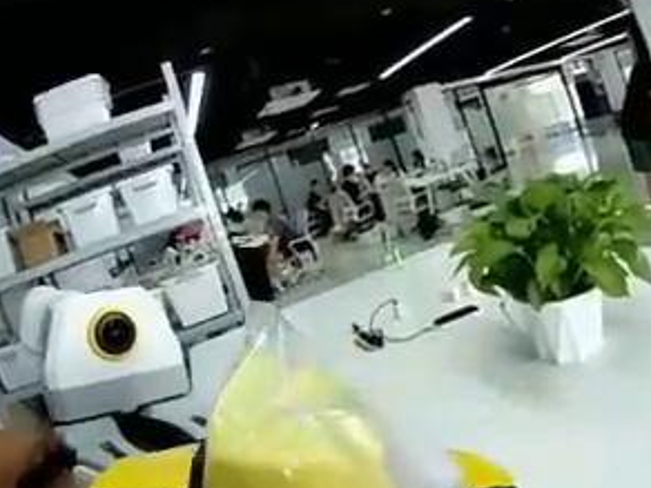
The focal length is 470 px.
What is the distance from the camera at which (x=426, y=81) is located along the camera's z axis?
576.8 centimetres

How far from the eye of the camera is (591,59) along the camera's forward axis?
4.903 meters

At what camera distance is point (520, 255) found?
695 mm

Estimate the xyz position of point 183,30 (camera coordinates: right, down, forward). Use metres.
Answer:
(-1.126, -1.735, 3.402)

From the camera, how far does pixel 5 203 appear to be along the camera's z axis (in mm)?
2970

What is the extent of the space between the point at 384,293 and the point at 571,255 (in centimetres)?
95.1

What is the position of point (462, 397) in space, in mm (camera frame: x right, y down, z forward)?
(242, 268, 769)

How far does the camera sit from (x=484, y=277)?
0.785m

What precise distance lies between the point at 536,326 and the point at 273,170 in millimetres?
5102

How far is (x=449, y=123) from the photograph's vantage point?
5.603 meters

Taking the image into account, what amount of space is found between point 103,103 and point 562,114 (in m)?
5.194

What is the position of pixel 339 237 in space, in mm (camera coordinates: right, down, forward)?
(184, -86, 5970)

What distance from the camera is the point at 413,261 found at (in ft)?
6.201

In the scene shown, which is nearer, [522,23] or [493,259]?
[493,259]

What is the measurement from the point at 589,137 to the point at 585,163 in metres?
0.353

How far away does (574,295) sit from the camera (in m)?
0.685

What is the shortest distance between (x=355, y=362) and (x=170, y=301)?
1231 millimetres

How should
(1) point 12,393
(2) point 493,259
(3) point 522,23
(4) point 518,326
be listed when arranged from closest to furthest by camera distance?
(2) point 493,259 → (4) point 518,326 → (1) point 12,393 → (3) point 522,23

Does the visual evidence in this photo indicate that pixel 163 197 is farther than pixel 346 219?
No

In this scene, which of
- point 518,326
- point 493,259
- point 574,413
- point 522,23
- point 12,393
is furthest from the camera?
point 522,23

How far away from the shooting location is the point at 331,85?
214.48 inches

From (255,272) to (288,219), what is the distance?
109.54 inches

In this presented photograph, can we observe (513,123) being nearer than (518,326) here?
No
